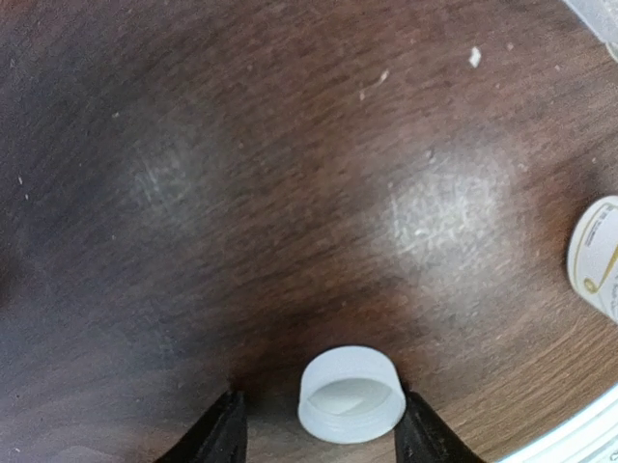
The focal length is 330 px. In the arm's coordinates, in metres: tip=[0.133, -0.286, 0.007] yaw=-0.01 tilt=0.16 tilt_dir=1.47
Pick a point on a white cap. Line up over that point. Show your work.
White cap: pixel (352, 399)
Where the gripper would land: (320, 409)
Offset right in the picture ≈ 0.009 m
Offset up in the picture ≈ 0.010 m
Picture right, in the arm's axes = (cos(yaw), sin(yaw)) = (cos(-0.01), sin(-0.01)) = (1.000, -0.010)
Picture up, in the arm's axes = (-sin(yaw), cos(yaw)) = (0.010, 1.000)
Move = offset right × picture right + offset up × picture up = 0.009 × (1.000, -0.010) + 0.010 × (0.010, 1.000) = (0.009, 0.010) m
New position = tip + move = (0.133, -0.286) + (0.009, 0.010) = (0.142, -0.276) m
Distance to move = √(0.009² + 0.010²) = 0.013 m
Lined up before moving (within 0.02 m)? 0.013 < 0.02, so yes
